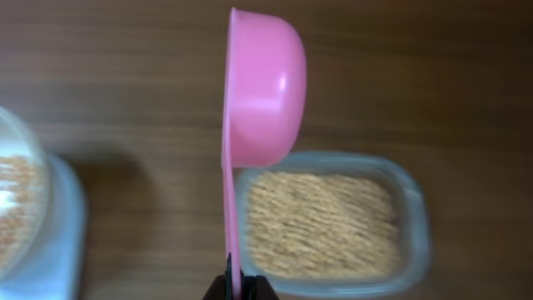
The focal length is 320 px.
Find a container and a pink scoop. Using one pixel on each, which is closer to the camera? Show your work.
Container: pixel (352, 165), depth: about 28.3 cm
Pink scoop: pixel (266, 64), depth: about 11.4 cm
Comparison: 11.4 < 28.3
Closer: pink scoop
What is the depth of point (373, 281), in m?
0.264
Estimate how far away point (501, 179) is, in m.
0.351
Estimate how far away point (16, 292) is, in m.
0.293
